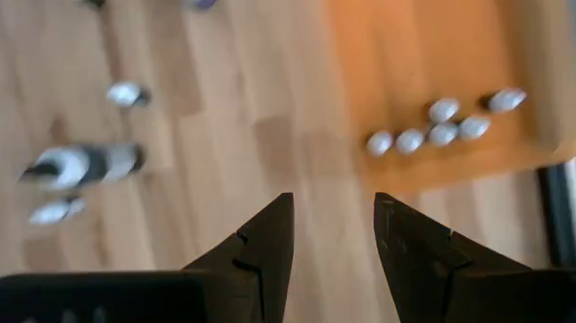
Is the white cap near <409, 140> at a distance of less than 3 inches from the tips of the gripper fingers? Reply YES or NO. NO.
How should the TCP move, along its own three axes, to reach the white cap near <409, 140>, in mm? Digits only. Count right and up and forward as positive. [81, -33, 168]
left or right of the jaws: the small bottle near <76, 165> left
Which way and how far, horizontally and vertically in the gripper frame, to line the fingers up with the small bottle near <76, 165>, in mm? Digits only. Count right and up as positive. [-183, -34]
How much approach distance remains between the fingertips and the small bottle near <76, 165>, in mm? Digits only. 113
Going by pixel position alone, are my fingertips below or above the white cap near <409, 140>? Below.
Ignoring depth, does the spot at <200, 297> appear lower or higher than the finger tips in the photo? Lower.
